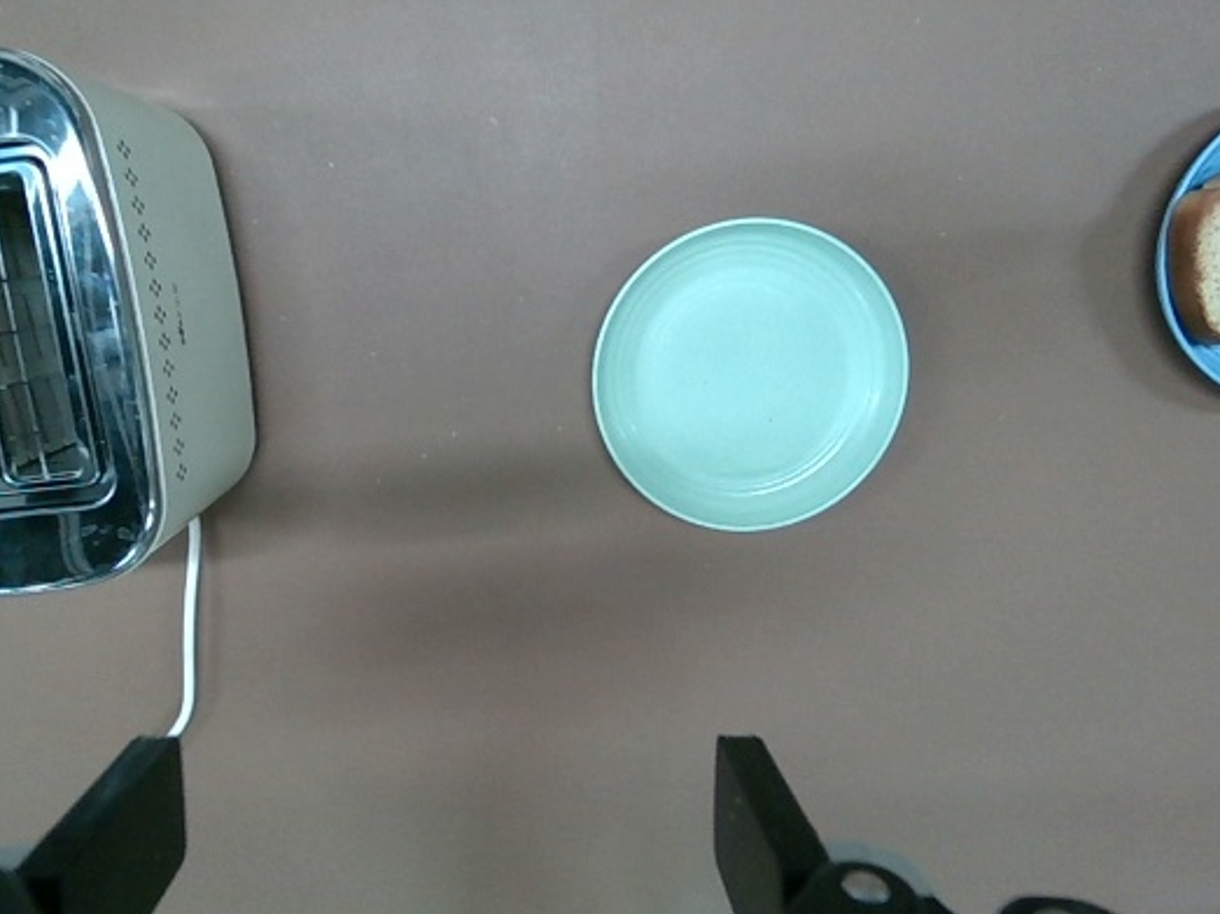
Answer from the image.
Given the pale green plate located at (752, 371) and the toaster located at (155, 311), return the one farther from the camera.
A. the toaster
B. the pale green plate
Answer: B
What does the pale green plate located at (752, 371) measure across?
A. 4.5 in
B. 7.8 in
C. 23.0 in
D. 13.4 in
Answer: B
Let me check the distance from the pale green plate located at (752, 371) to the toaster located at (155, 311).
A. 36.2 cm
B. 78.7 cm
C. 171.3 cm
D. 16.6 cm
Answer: A
